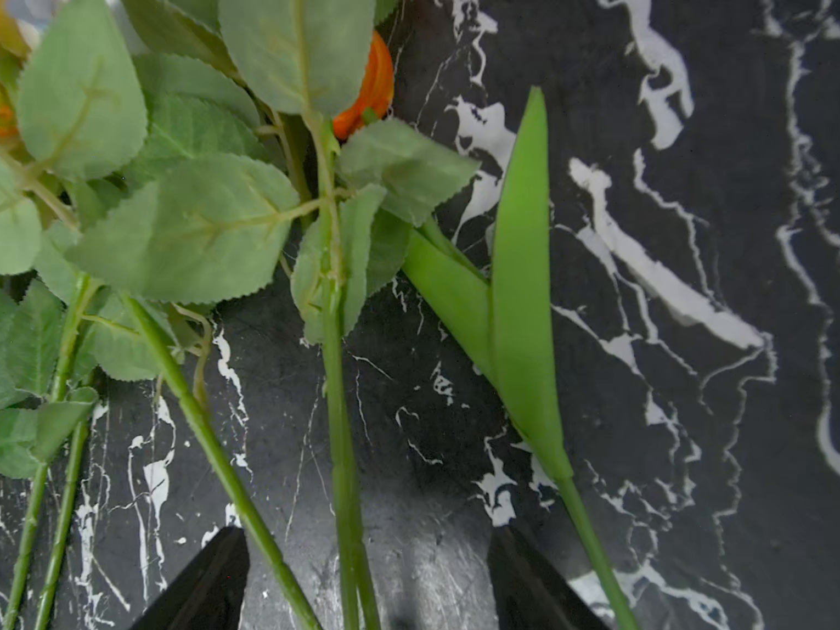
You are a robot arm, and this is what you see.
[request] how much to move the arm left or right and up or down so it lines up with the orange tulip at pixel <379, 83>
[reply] right by 0.2 cm, then up by 10.2 cm
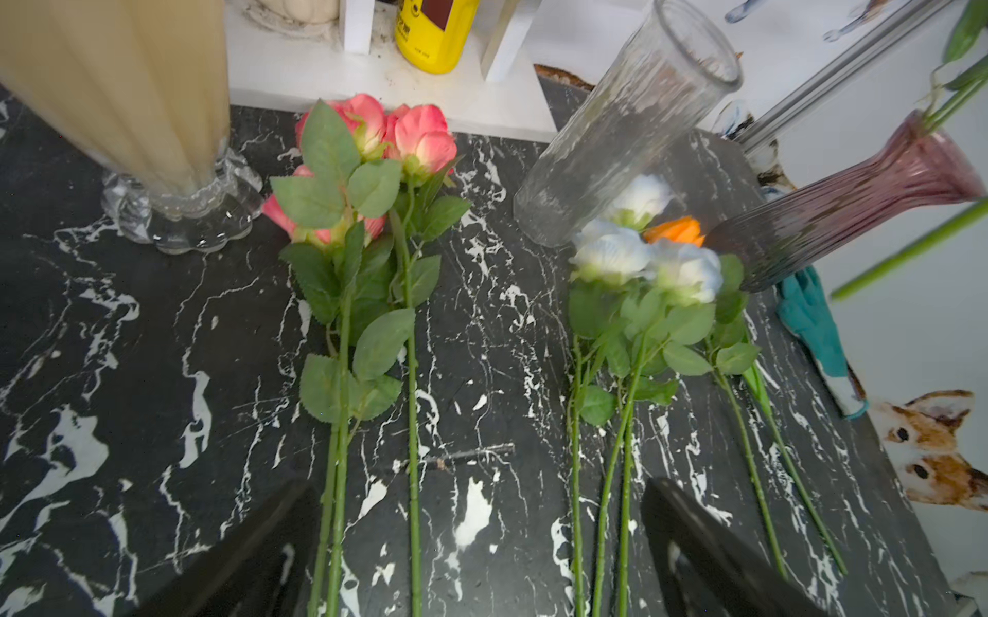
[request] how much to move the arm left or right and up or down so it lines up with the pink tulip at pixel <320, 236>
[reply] left by 11.8 cm, then up by 1.4 cm
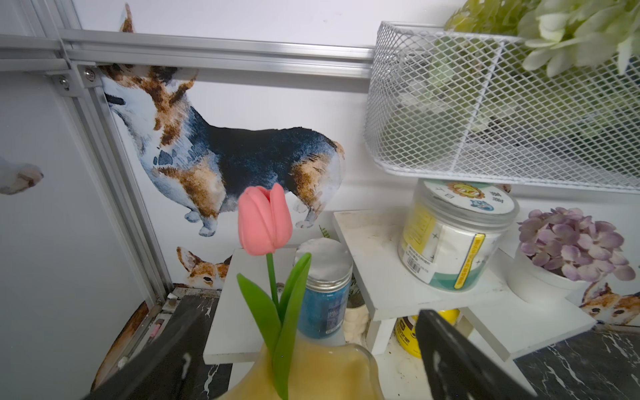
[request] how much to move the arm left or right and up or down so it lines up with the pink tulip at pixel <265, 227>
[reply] left by 3.1 cm, then up by 0.6 cm
